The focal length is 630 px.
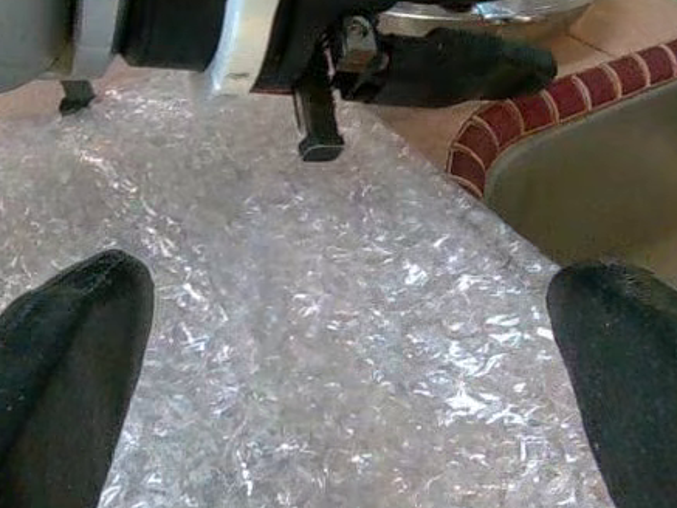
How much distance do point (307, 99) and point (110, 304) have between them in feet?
0.363

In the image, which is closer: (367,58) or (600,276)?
(600,276)

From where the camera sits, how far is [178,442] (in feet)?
0.431

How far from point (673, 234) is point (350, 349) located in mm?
314

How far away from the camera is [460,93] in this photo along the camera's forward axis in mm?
201

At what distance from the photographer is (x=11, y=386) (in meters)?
0.061

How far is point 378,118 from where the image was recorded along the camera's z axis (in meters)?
0.238

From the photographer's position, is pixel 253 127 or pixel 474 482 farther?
pixel 253 127

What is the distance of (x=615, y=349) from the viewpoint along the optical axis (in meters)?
0.084

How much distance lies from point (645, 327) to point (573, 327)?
0.057ft

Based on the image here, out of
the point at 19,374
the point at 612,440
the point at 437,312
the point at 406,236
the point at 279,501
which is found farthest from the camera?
the point at 406,236

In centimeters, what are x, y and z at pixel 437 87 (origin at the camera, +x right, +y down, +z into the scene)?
(3.0, -5.2, 19.4)

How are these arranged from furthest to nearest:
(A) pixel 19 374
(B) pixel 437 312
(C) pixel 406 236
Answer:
(C) pixel 406 236, (B) pixel 437 312, (A) pixel 19 374

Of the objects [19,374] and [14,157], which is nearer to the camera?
[19,374]

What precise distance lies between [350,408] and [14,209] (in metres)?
0.134

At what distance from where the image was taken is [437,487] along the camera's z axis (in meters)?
0.122

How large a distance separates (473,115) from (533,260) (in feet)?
0.357

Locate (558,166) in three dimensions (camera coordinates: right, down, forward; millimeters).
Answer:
(101, -40, 292)

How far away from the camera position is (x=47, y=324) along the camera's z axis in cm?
7.0

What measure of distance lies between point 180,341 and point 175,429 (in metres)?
0.025

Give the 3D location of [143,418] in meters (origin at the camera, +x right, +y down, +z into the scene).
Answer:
(-0.044, 0.037, 0.136)

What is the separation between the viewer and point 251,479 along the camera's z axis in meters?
0.125

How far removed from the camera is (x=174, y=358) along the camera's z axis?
0.487 feet
